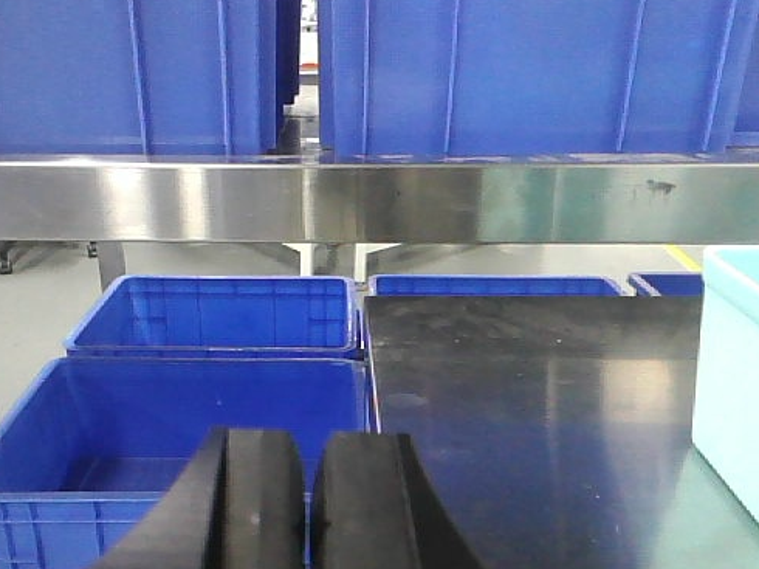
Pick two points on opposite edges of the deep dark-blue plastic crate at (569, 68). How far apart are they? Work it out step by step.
Actual size ≈ 32.2 cm
Endpoints: (321, 68), (744, 68)
Apparent size = 744 − 321 = 423 px
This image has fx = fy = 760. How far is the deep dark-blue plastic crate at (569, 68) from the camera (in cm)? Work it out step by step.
Depth = focal length × actual size ÷ apparent size = 760 × 32.2 ÷ 423 = 57.9 cm
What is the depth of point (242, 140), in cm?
60.3
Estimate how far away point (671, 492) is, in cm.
36.2
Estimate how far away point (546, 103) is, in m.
0.600
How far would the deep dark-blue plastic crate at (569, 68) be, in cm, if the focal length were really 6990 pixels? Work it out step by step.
Depth = focal length × actual size ÷ apparent size = 6990 × 32.2 ÷ 423 = 532.1 cm
